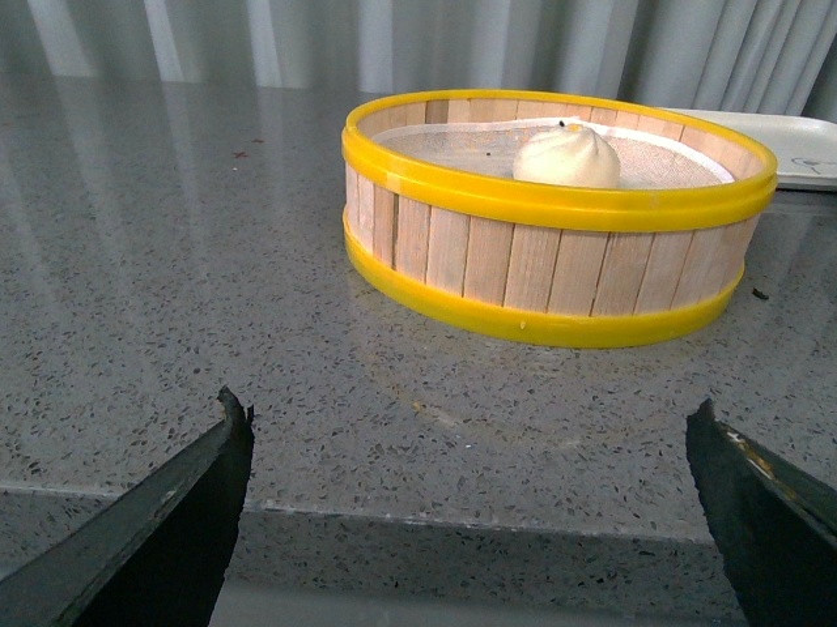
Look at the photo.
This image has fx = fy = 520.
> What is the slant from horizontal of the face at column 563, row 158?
31°
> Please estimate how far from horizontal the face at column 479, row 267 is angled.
89°
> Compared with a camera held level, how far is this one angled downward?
32°
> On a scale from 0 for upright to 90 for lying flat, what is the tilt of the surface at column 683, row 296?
2°
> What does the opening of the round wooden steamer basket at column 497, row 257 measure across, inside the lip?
21 centimeters
